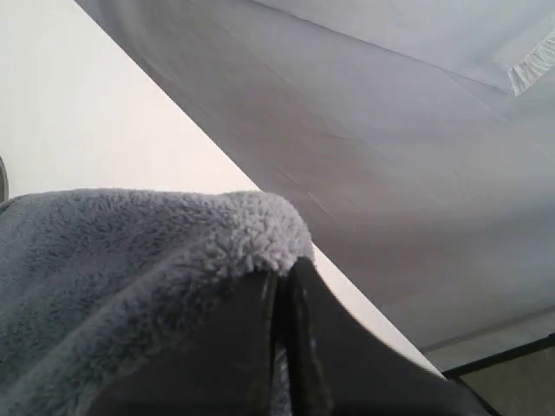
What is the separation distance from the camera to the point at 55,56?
58.3 centimetres

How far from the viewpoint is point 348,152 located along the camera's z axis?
44.20 inches

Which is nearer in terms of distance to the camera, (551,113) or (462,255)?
(551,113)

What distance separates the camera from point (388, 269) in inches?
47.12

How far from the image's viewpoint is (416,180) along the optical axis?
107.3 centimetres

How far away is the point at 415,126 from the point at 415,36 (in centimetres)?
20.4

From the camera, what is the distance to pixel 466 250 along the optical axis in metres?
1.094

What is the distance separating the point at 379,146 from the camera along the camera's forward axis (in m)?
1.077

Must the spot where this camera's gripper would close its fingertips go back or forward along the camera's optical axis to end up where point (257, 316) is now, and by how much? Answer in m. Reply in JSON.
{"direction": "back", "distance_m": 0.038}

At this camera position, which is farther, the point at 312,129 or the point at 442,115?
the point at 312,129

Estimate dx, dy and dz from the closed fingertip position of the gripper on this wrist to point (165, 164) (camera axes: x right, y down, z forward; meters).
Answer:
(-0.153, -0.069, 0.462)

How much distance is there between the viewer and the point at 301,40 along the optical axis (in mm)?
1034

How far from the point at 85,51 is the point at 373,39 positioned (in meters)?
0.606

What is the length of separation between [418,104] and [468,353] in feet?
2.243

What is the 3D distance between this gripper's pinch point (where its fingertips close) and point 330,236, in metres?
1.106

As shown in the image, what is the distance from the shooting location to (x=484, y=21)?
81.9 centimetres

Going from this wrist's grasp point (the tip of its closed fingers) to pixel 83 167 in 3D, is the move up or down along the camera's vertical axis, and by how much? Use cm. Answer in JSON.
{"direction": "up", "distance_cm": 6.1}

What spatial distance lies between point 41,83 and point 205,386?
1.949 feet

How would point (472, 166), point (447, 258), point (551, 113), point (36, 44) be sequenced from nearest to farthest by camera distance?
1. point (36, 44)
2. point (551, 113)
3. point (472, 166)
4. point (447, 258)

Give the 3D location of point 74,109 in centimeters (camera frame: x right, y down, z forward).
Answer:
(-26.0, -10.4, 55.3)

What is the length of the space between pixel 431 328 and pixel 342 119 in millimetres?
658

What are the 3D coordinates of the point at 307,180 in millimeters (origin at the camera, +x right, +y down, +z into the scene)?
(85, -27, 1190)

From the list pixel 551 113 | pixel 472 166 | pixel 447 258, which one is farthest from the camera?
pixel 447 258

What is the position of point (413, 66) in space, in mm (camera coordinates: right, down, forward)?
(298, -272, 940)

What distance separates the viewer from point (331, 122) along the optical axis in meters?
1.104

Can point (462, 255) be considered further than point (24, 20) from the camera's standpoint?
Yes

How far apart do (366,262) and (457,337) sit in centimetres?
35.7
